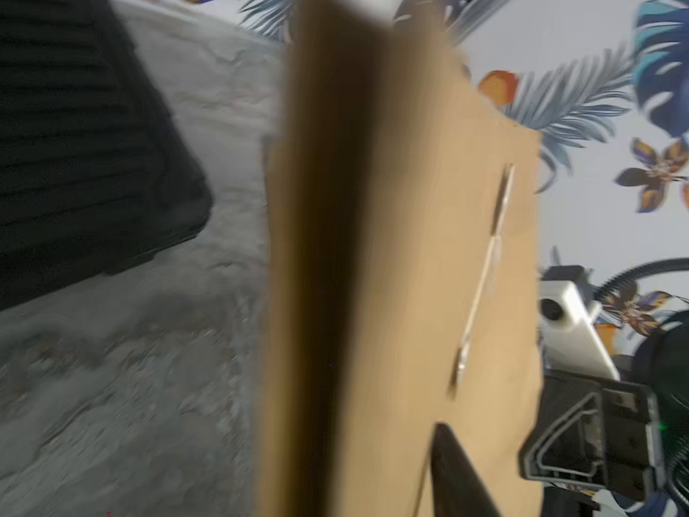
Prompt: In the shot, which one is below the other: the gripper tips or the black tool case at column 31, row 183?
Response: the gripper tips

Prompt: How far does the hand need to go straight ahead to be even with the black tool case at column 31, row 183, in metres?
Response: 0.157

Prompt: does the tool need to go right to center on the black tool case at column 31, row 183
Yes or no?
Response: no

